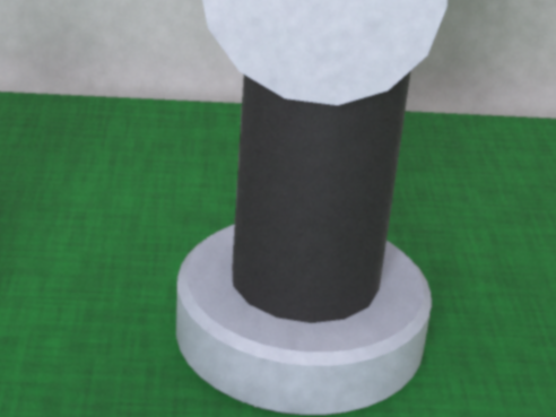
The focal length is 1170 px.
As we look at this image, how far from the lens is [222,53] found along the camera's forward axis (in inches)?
31.20

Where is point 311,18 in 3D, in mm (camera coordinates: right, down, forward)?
(12, -69, 426)

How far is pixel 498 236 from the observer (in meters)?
0.65

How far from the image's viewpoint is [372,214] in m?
0.50

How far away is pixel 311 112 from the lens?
46.1 centimetres

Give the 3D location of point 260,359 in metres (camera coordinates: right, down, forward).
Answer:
(-0.007, 0.064, 0.497)

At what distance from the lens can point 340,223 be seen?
48.9 centimetres

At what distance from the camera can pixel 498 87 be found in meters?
0.81

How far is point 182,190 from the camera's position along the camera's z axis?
2.200 feet

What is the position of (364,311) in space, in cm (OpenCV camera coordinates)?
(3.9, 4.6, 52.3)

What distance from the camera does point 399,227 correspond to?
2.142 feet

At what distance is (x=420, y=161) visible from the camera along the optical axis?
72.1cm
